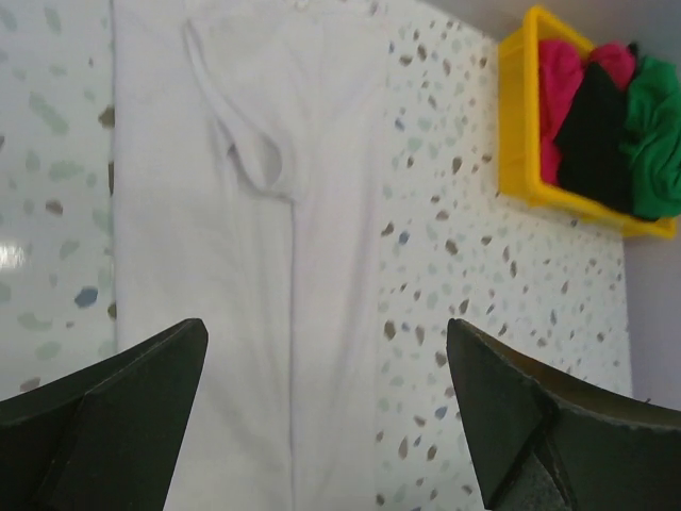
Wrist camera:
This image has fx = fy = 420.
Lining my fingers up with the white cloth located at column 204, row 247 takes a sideways move of 4.2 in to the left.
The picture puts the white cloth located at column 204, row 247 at a depth of 13.2 in.
